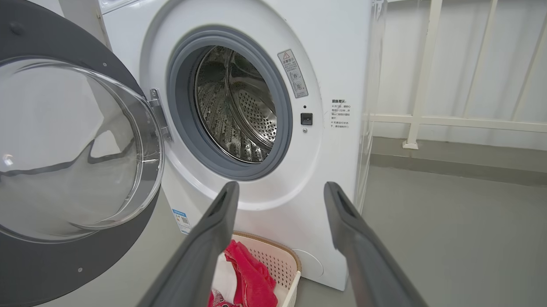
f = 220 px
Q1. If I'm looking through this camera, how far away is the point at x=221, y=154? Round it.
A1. Roughly 65 centimeters from the viewpoint.

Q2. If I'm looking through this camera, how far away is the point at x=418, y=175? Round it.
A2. Roughly 109 centimeters from the viewpoint.

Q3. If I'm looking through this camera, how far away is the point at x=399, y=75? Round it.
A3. Roughly 122 centimeters from the viewpoint.

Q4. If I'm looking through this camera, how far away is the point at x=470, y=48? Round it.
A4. Roughly 104 centimeters from the viewpoint.

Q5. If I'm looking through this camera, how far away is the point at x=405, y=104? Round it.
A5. Roughly 126 centimeters from the viewpoint.

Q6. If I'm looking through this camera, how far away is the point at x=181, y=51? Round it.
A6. Roughly 49 centimeters from the viewpoint.

